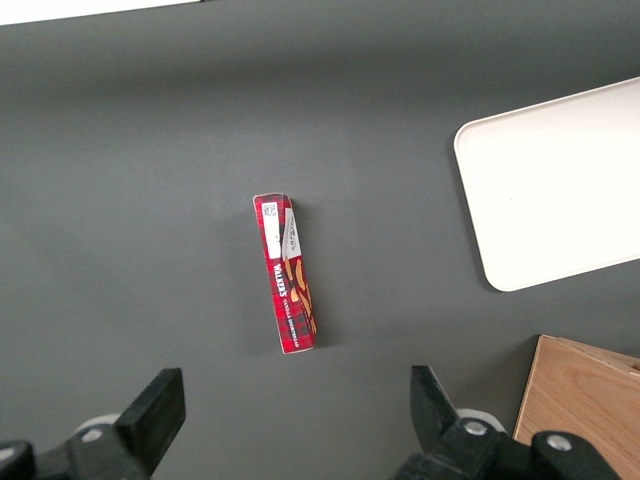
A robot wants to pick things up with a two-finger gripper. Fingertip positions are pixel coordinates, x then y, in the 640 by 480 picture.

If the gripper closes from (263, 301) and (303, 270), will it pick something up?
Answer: Yes

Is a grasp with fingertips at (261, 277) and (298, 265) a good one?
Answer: Yes

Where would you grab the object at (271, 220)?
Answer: [[264, 275], [297, 268]]

